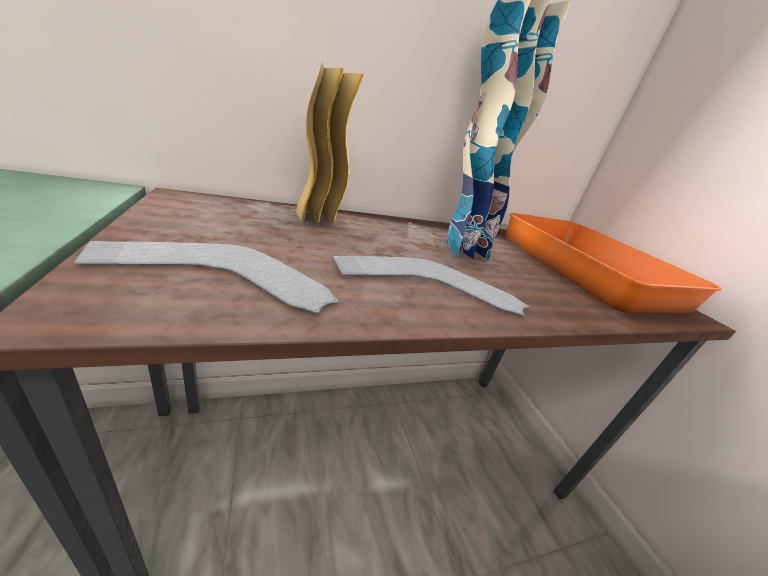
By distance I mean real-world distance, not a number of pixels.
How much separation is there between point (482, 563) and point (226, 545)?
28.03 inches

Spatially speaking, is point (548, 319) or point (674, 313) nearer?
point (548, 319)

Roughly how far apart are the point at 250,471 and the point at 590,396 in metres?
1.194

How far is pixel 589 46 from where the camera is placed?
35.79 inches

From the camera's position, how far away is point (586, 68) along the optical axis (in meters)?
0.940

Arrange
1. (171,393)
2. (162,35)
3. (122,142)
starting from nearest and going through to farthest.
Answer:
(162,35)
(122,142)
(171,393)

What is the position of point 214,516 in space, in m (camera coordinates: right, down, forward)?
(-0.470, 0.634, 0.864)

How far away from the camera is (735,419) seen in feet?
2.557

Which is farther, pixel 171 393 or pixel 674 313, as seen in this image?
pixel 171 393

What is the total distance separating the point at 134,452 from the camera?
0.963 metres

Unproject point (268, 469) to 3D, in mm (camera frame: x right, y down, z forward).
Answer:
(-371, 583, 1000)

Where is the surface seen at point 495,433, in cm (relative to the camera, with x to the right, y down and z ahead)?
(46.8, 61.1, 130.8)

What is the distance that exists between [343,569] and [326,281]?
80.6 cm

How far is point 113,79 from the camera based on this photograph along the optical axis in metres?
0.669

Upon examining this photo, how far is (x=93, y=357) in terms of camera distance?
1.080 ft

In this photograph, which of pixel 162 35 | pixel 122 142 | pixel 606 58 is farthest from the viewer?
pixel 606 58

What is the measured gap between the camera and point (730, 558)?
30.69 inches

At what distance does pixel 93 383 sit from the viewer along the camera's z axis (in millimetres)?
1024

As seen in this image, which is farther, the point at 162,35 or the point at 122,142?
the point at 122,142

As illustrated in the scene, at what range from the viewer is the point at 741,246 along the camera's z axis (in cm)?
77.9

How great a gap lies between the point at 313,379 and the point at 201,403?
0.408 metres

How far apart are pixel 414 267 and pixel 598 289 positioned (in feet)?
1.455

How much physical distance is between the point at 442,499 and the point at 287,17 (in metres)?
1.406
